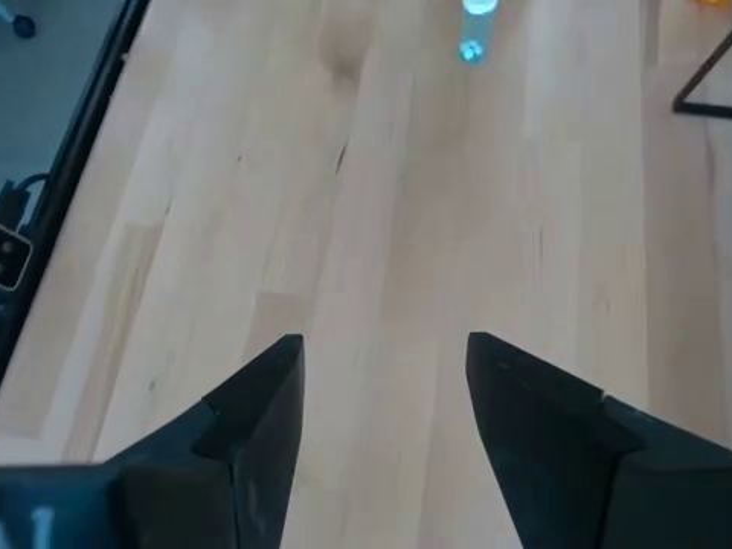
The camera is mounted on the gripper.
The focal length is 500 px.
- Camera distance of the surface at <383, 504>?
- 12.6 in
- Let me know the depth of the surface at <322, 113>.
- 16.9 in
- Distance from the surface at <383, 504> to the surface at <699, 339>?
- 9.5 in
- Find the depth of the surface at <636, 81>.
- 16.4 in
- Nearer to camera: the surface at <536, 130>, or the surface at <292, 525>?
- the surface at <292, 525>
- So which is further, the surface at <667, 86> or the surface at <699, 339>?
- the surface at <667, 86>
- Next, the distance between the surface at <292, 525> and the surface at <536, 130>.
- 13.8 in
